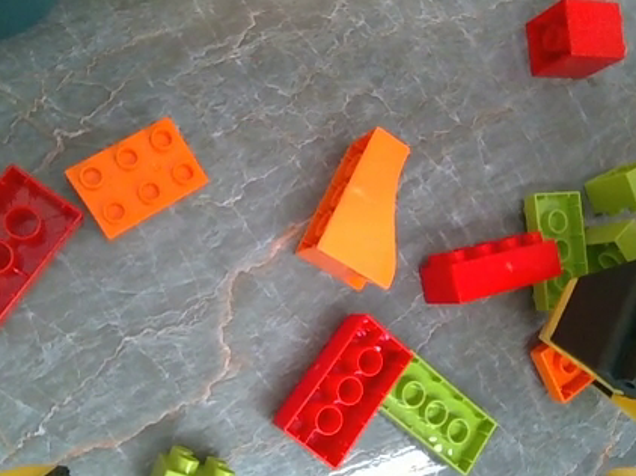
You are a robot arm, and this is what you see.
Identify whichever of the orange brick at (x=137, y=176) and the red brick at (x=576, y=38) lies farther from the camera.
The red brick
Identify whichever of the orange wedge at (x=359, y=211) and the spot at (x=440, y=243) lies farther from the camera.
The spot at (x=440, y=243)
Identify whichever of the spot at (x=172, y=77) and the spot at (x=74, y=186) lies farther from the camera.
The spot at (x=172, y=77)
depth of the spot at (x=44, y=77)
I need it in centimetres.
~25.3 cm
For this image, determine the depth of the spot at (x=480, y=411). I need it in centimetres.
~29.0 cm
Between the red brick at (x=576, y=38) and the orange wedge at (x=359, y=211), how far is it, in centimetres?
~16.2 cm
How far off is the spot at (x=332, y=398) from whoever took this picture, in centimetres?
~25.8 cm
